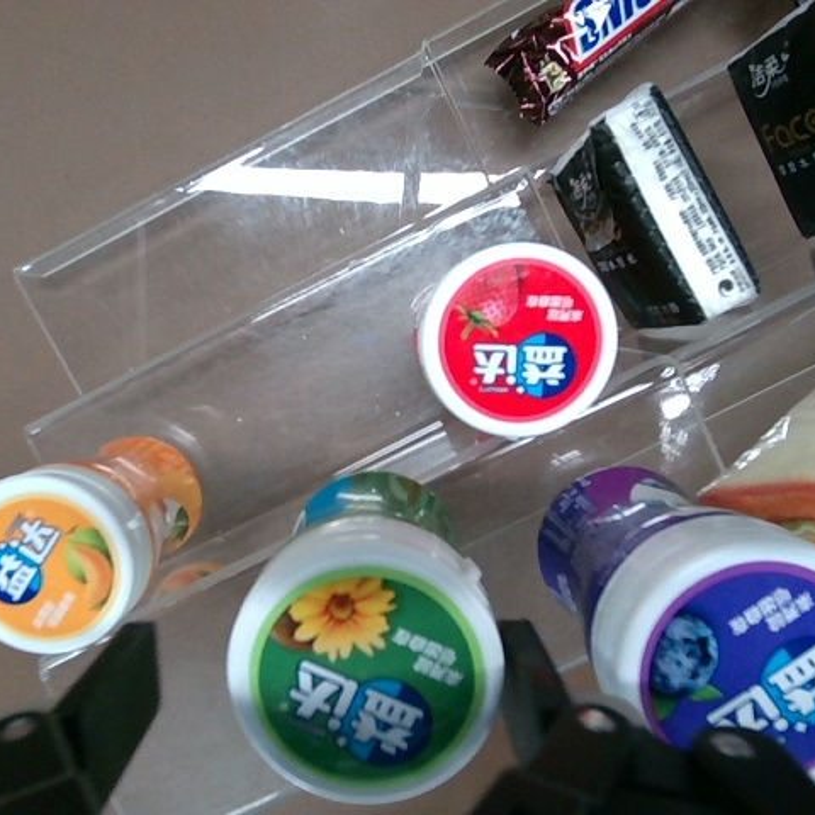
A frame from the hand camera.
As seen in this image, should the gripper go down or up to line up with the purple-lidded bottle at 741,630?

up

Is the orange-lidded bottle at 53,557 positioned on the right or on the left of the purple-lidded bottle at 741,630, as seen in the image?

left

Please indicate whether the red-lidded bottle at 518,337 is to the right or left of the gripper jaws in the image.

right

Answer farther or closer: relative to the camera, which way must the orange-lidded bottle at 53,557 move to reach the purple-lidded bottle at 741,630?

closer

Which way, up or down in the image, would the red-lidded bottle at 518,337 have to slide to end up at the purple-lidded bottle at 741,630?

down

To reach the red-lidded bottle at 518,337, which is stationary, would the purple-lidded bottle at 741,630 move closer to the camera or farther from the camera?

farther

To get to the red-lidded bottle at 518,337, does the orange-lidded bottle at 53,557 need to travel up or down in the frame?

up

